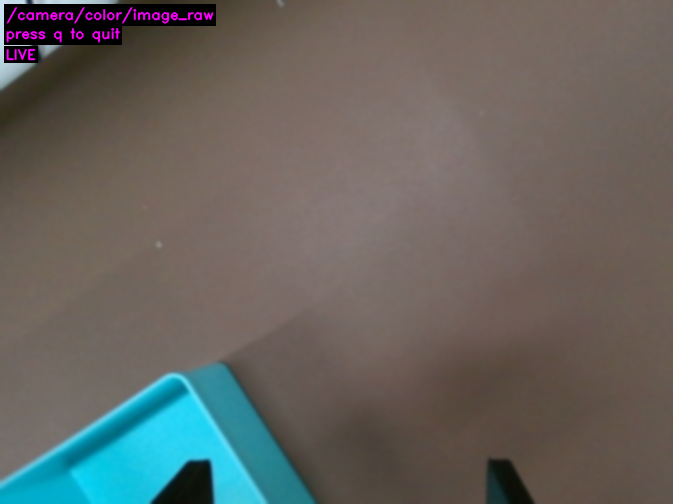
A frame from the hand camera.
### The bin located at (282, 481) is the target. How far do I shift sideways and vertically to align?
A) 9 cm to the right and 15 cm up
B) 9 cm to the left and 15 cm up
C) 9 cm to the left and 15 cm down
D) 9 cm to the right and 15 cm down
C

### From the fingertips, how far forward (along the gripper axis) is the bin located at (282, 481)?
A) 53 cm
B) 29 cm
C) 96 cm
B

